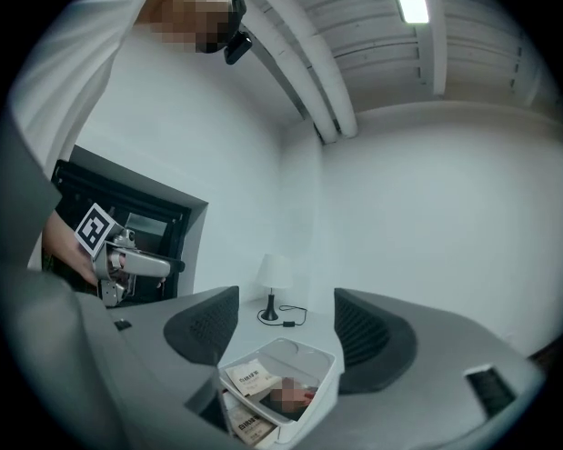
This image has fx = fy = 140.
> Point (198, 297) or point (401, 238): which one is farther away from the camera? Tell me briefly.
That would be point (401, 238).
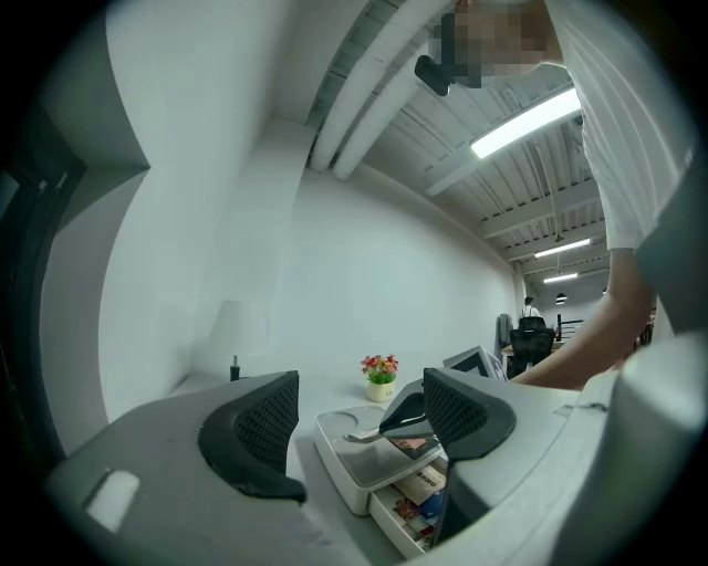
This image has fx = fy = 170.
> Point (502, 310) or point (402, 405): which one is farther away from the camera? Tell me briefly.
That would be point (502, 310).
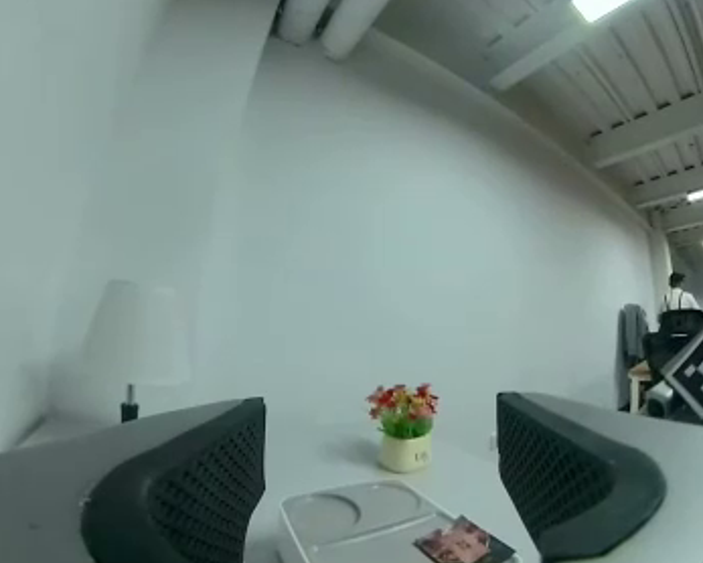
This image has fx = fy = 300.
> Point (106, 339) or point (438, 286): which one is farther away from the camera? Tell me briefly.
That would be point (438, 286).
